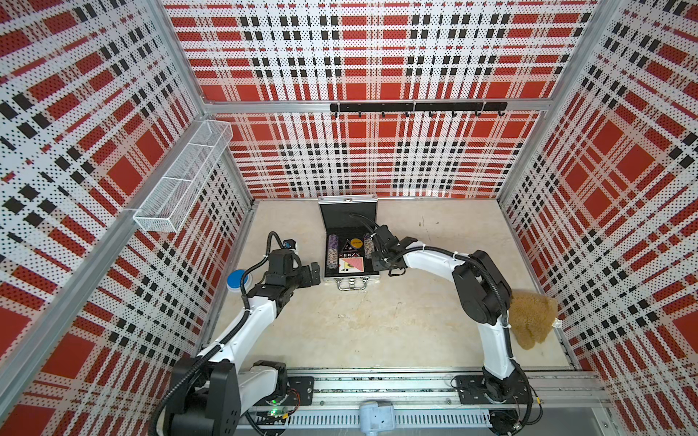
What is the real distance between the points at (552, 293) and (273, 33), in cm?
123.9
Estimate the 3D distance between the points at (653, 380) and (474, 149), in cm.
84.1
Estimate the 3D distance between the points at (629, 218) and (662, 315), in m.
0.23
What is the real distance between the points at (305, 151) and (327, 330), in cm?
68.9
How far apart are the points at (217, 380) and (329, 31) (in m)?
0.87
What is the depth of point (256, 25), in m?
0.75
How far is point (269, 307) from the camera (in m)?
0.57
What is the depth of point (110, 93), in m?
0.60
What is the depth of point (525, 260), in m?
1.08
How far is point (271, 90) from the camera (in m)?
0.88
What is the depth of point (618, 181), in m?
0.70
